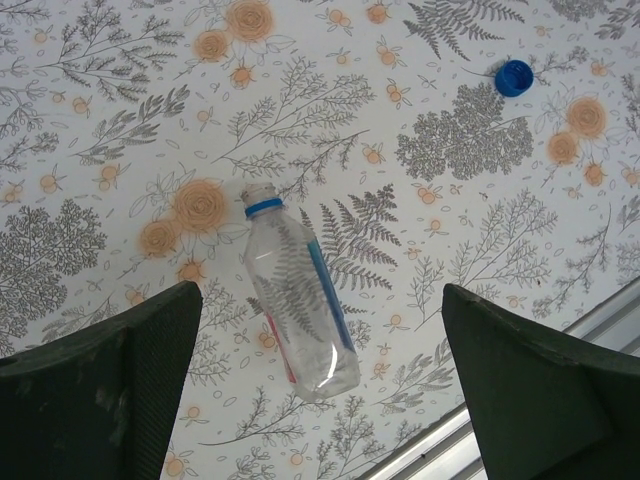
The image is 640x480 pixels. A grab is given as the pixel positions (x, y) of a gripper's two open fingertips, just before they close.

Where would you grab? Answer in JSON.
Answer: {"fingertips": [[248, 310], [340, 275]]}

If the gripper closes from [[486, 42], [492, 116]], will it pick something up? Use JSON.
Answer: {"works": false, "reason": "slips"}

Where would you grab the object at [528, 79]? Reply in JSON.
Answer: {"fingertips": [[492, 60], [529, 102]]}

